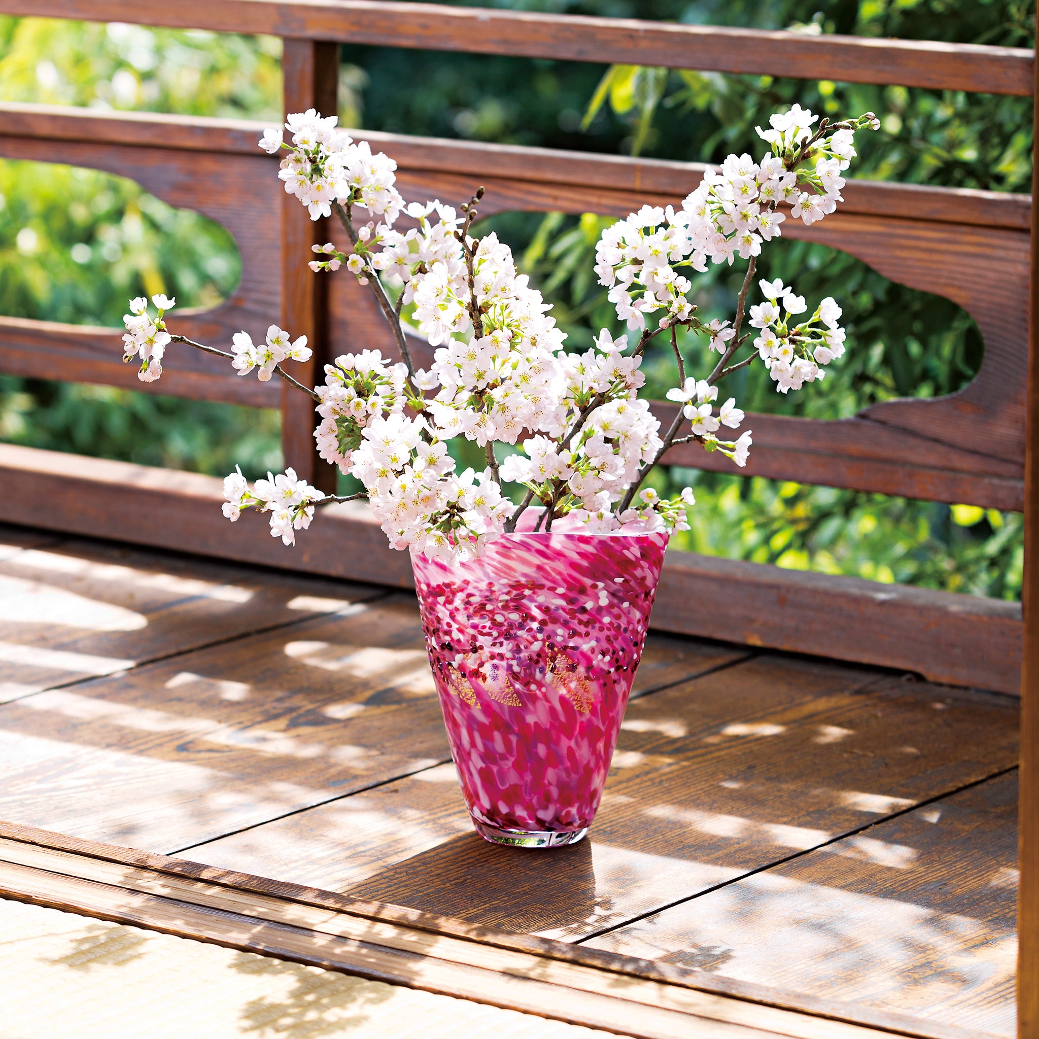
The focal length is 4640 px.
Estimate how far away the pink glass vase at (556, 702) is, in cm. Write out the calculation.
Edges: (528, 517), (528, 847)
True size ≈ 23.6 cm
Apparent size = 847 - 517 = 330 px
Distance = focal length · true size / apparent size = 4640 · 23.6 / 330 = 331.8 cm
